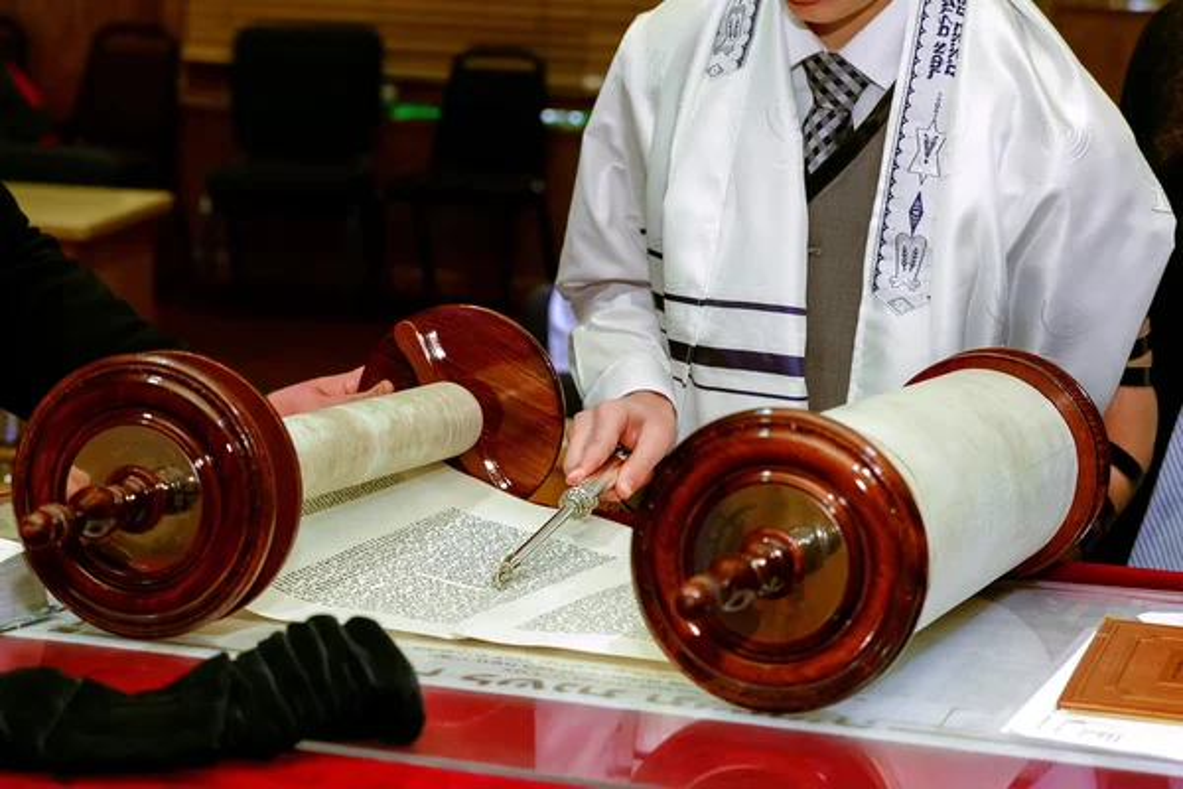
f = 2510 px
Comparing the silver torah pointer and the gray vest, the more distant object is the gray vest.
